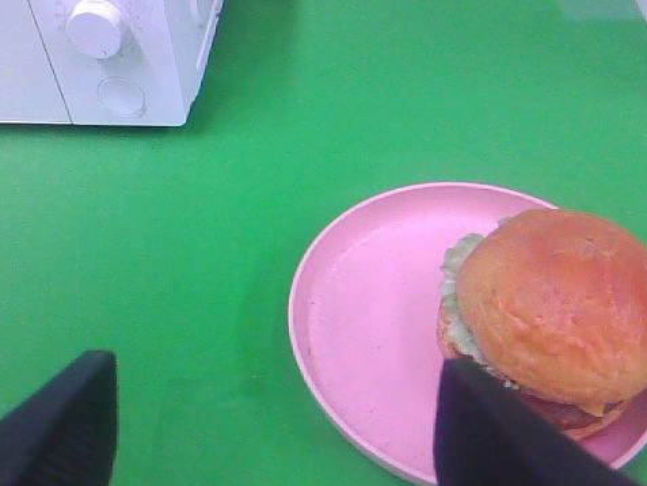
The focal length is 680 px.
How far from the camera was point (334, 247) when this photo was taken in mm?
433

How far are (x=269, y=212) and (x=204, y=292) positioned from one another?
0.261 ft

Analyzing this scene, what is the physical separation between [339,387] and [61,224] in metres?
0.230

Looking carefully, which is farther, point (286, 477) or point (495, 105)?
point (495, 105)

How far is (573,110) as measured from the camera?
54.8 centimetres

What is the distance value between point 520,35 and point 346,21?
0.156m

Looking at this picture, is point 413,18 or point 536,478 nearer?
point 536,478

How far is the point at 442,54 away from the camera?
0.599 metres

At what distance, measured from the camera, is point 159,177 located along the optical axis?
1.638 ft

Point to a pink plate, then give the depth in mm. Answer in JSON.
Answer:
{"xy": [370, 325], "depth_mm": 413}

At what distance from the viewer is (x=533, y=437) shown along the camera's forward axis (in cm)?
9.5

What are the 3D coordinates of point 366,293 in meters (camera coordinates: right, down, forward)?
(0.027, 0.032, 0.426)

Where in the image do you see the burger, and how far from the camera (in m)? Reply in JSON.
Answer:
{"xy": [560, 311], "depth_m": 0.314}

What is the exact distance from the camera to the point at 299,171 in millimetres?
504

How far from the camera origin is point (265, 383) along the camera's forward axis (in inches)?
15.39

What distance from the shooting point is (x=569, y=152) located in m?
0.517

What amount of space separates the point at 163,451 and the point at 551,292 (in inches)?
8.44

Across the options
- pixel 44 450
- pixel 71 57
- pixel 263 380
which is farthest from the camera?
pixel 71 57

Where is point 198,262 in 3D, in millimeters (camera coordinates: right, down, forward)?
(-83, 13, 447)
